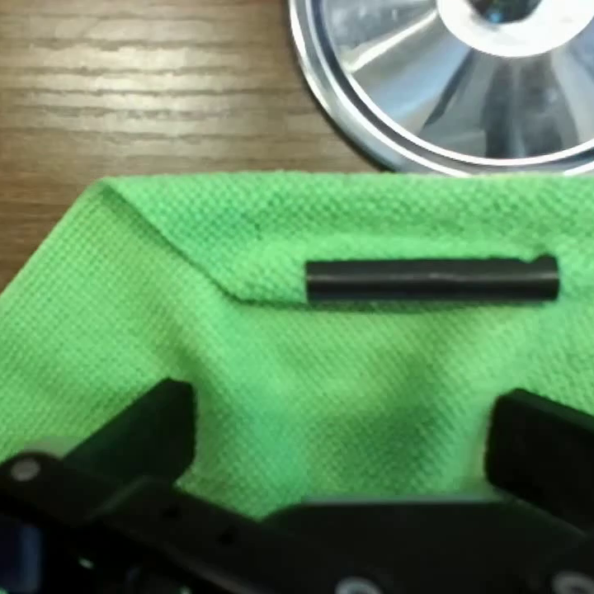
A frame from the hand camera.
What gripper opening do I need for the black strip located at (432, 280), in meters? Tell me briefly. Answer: Maybe 0.010m.
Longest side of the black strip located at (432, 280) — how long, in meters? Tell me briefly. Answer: About 0.058m.
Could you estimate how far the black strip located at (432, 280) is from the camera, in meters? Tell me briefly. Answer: 0.143m, roughly.
